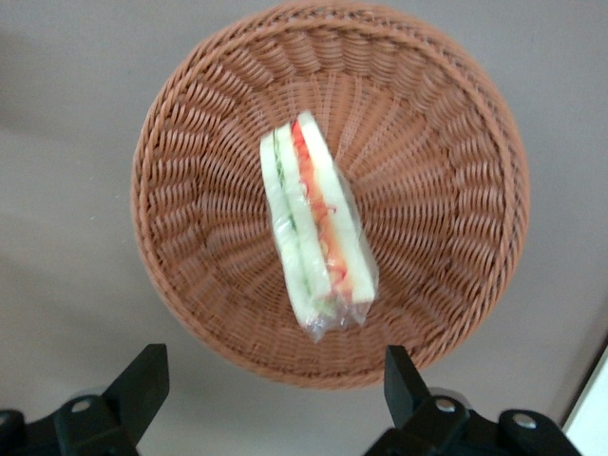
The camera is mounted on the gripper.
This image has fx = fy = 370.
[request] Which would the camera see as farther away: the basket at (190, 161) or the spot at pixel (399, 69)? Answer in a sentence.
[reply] The basket at (190, 161), it's more distant.
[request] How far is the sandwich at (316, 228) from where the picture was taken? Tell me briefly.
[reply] Looks like 22.6 cm.
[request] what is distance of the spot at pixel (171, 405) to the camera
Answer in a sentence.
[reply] It's 40.3 cm away.
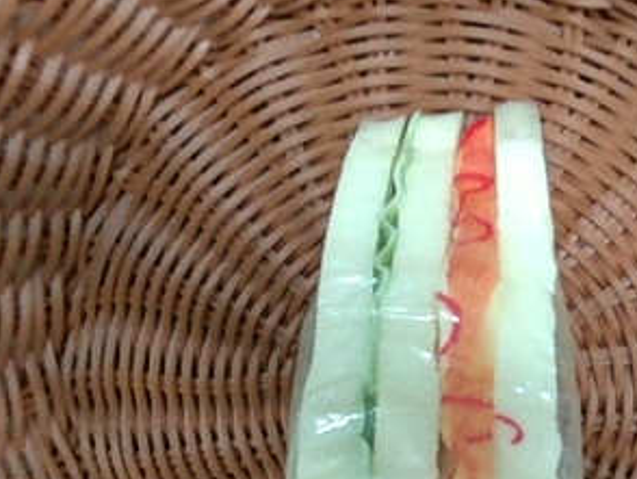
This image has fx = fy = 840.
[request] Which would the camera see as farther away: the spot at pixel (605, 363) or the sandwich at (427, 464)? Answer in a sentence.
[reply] The spot at pixel (605, 363), it's more distant.
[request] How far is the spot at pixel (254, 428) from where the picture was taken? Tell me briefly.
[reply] Looks like 24.3 cm.
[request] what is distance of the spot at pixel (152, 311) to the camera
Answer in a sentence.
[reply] It's 24.8 cm away.
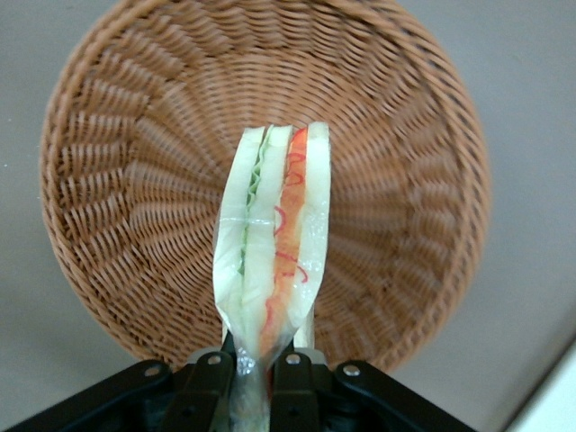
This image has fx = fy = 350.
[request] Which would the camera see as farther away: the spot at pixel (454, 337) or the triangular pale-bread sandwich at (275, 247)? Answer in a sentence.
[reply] The spot at pixel (454, 337), it's more distant.
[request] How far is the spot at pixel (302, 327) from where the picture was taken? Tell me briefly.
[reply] Looks like 13.4 cm.
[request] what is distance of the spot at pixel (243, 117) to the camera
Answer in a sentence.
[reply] It's 25.1 cm away.
